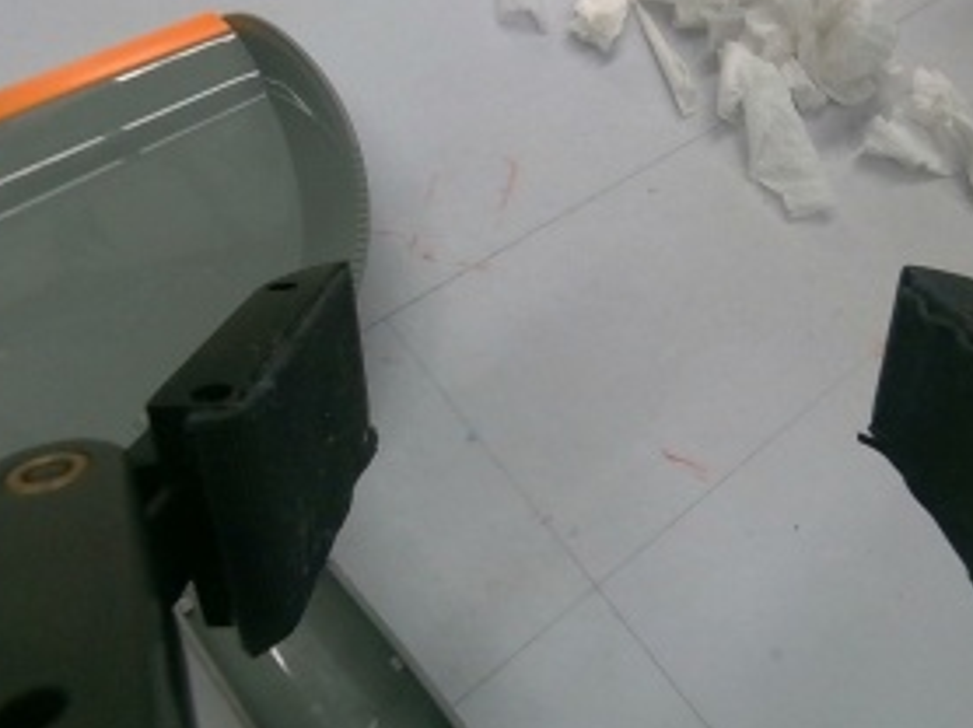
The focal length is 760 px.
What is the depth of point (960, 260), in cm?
24.9
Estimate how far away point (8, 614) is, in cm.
5.6
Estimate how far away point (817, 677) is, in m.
0.18
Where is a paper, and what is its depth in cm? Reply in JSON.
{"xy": [925, 134], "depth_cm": 26.5}
